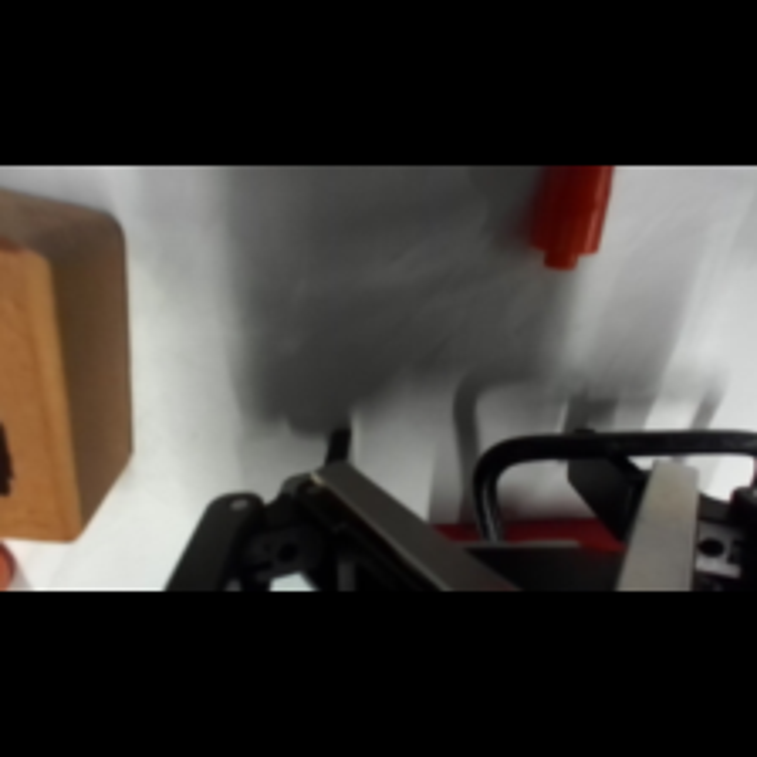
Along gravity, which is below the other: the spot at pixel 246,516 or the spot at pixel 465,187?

the spot at pixel 465,187

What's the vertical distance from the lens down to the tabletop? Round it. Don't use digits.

twelve centimetres

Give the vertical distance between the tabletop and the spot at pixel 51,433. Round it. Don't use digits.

four centimetres

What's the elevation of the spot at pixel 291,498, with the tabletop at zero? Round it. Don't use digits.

four centimetres

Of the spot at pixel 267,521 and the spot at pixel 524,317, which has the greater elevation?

the spot at pixel 267,521

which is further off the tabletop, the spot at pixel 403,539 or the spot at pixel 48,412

the spot at pixel 403,539

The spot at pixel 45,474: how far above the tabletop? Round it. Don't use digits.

four centimetres

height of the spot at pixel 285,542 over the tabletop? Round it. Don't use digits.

five centimetres

